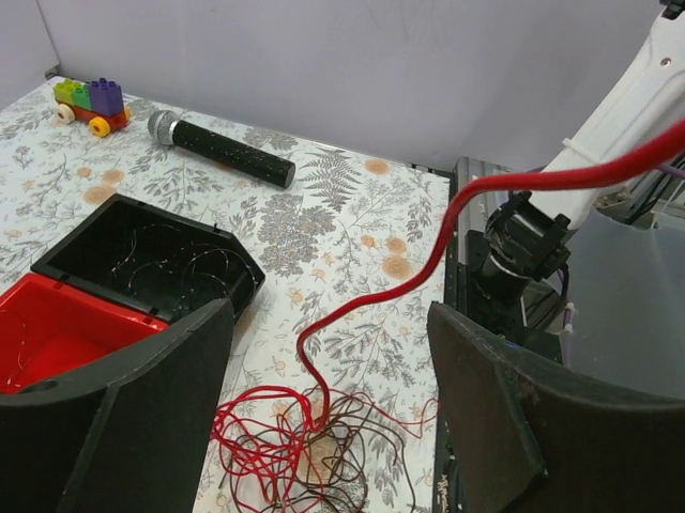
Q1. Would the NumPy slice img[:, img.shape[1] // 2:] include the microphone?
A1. No

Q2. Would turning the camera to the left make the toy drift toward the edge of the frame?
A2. No

